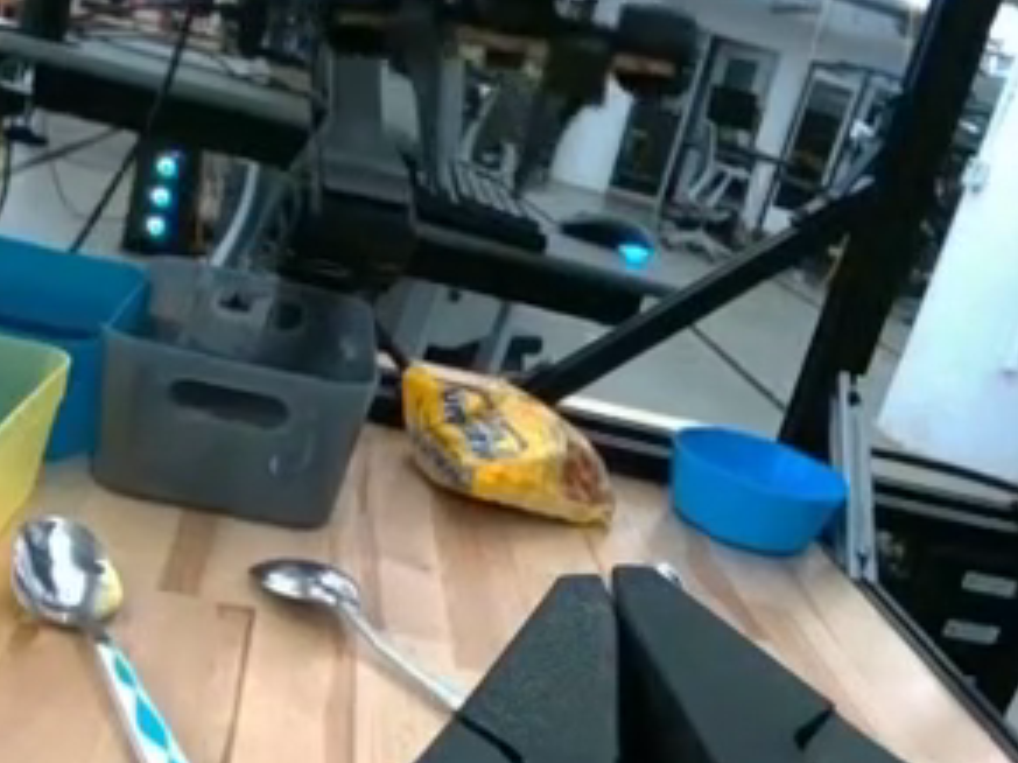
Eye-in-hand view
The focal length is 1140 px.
The longest side of the yellow food packet near (505, 449) is approximately 122 millimeters.
The Euclidean distance from the yellow food packet near (505, 449) to the blue bin near (760, 495) measures 164 millimeters.
